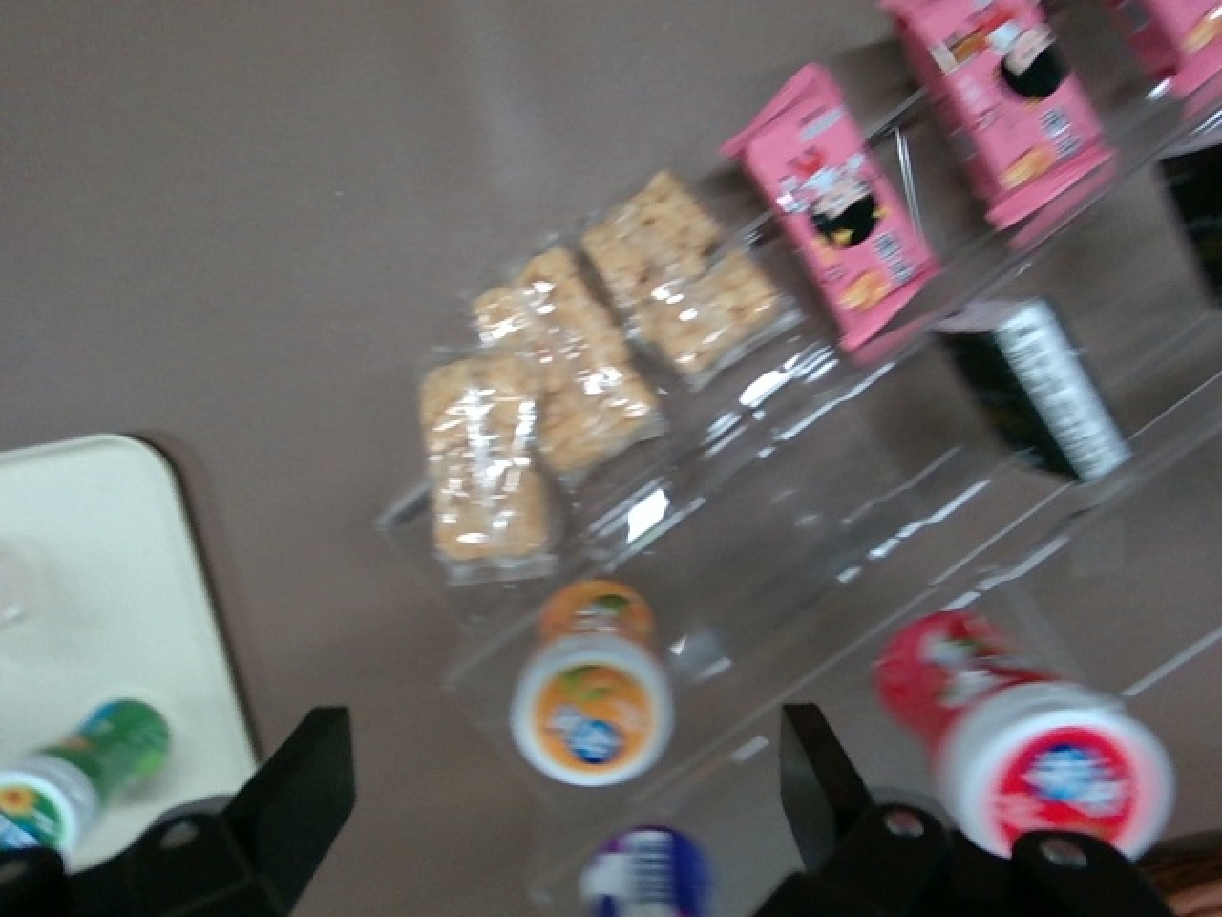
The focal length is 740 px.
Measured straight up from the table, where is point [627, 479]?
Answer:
Relative to the table, the height of point [627, 479] is 0.0 cm.
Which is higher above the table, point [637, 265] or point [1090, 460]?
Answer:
The one that's higher is point [1090, 460].
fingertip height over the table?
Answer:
The fingertips are 27.4 cm off the table.
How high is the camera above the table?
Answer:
The camera is 41.9 cm above the table.
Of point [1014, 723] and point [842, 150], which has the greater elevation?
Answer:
Of point [1014, 723] and point [842, 150], point [1014, 723] is higher.
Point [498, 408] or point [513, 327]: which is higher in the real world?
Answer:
The one that's higher is point [498, 408].
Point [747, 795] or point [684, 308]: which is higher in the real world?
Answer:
Of point [747, 795] and point [684, 308], point [684, 308] is higher.
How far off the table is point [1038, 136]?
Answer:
Measured up from the table, point [1038, 136] is at 6.5 cm.
